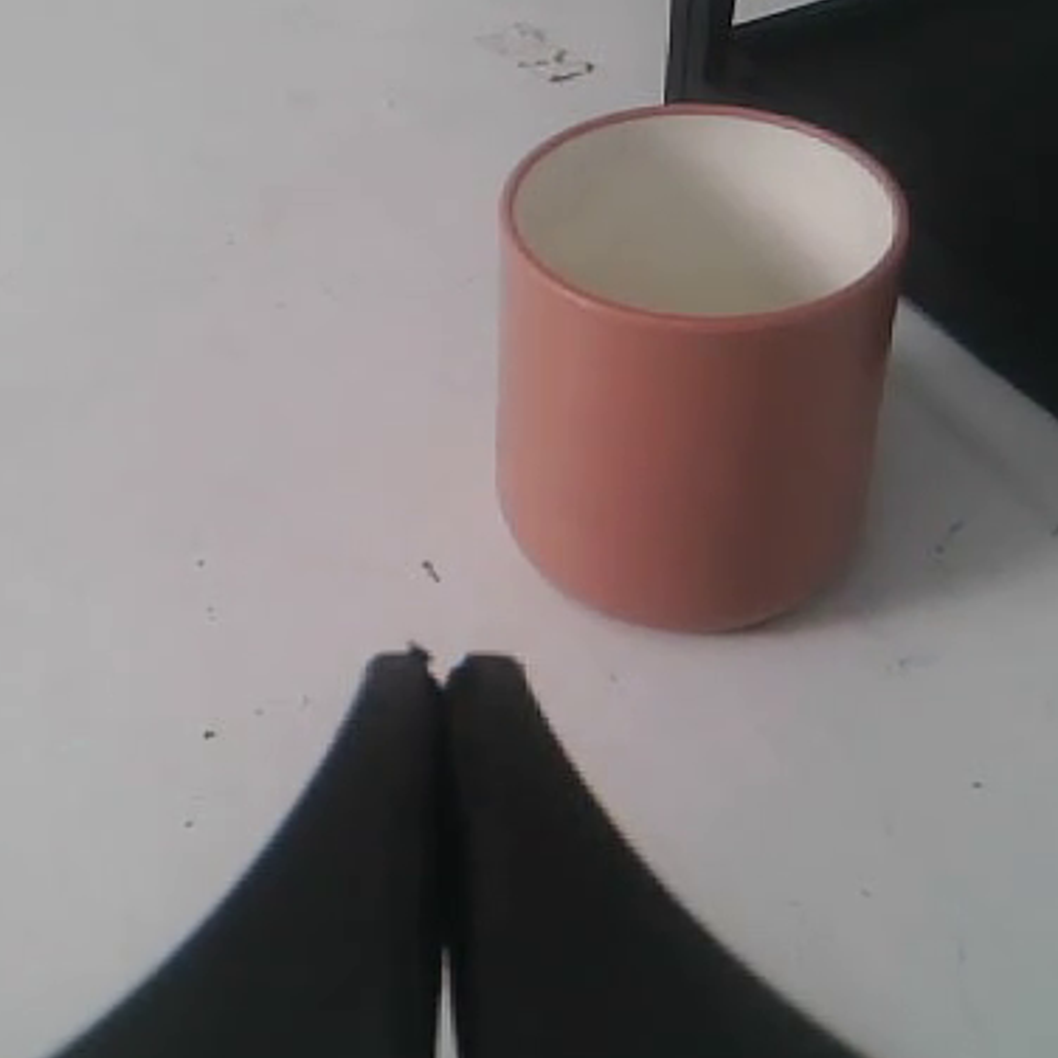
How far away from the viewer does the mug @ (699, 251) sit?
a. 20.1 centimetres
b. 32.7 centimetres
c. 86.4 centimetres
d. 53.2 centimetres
b.

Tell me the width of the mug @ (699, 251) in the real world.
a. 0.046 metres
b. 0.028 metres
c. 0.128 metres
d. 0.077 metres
d.

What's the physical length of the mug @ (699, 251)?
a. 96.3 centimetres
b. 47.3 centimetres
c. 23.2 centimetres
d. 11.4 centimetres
d.

